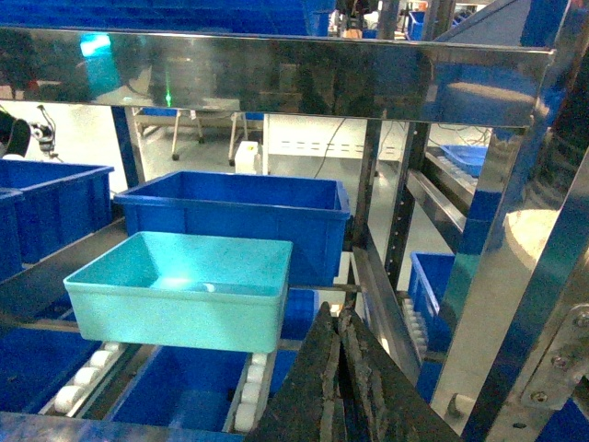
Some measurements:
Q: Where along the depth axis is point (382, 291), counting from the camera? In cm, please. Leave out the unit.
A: 71.4
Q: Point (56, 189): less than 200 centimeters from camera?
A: Yep
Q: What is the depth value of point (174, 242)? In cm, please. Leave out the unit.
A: 74.2
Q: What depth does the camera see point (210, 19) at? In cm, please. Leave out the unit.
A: 26.8
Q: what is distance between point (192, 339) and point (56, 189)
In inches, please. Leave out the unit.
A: 22.1
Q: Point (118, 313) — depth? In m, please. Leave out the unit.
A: 0.540
